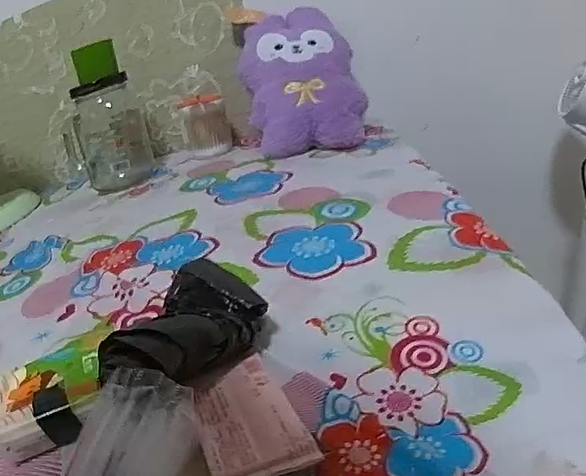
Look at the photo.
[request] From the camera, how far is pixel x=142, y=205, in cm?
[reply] The depth is 50.6 centimeters.
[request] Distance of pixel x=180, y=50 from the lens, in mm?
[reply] Roughly 659 millimeters from the viewpoint.
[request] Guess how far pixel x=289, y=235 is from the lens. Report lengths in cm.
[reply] Estimated at 36.2 centimeters.
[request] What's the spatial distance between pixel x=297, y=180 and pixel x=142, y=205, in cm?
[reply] ~16.3 centimeters
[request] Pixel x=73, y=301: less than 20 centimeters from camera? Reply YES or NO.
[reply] NO
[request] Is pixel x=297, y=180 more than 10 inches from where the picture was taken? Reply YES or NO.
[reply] YES
